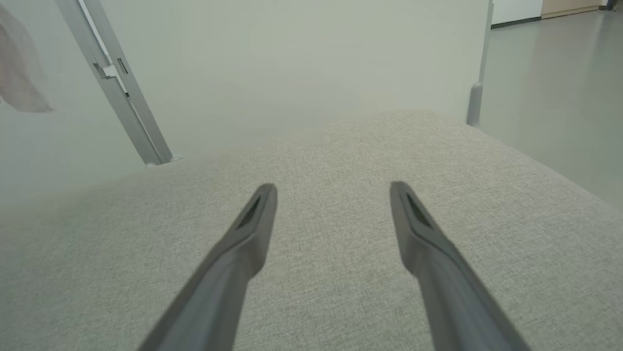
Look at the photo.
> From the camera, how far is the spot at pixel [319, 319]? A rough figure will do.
around 19 centimeters
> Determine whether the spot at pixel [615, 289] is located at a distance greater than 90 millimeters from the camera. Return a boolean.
true
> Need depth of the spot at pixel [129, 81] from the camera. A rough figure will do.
around 65 centimeters
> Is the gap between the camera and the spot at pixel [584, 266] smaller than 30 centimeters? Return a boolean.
true
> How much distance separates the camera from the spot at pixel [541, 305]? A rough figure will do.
around 18 centimeters
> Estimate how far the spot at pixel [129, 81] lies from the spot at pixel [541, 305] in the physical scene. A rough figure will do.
around 80 centimeters
